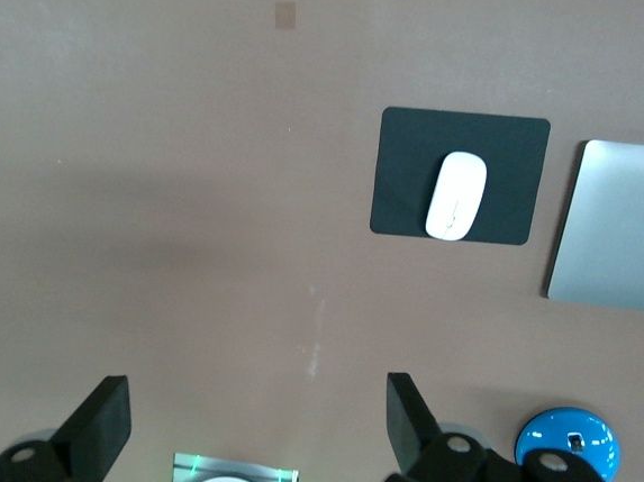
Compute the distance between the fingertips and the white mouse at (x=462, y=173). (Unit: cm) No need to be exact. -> The fingertips are 44 cm from the white mouse at (x=462, y=173).
